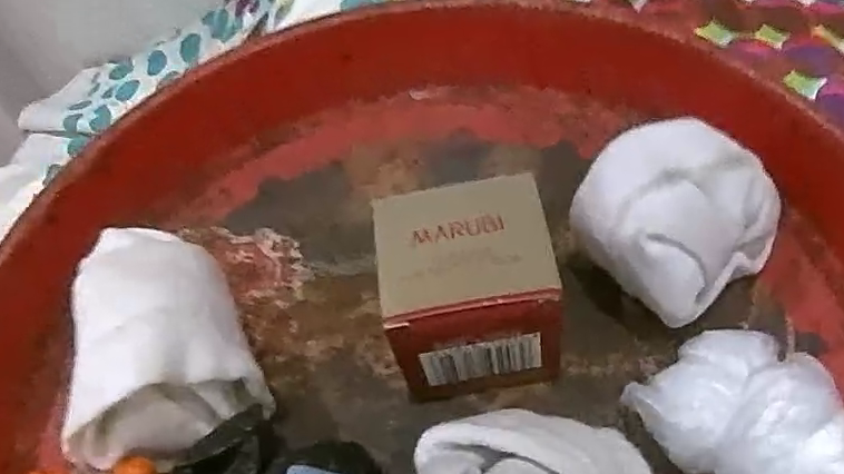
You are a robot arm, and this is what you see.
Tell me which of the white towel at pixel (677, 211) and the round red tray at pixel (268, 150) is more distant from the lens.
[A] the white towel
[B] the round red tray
B

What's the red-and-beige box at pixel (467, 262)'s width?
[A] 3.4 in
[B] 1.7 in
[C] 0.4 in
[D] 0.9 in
B

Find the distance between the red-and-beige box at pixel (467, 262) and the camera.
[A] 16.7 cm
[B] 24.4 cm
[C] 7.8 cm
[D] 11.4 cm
A

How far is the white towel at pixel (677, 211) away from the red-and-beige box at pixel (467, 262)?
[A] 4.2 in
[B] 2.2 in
B

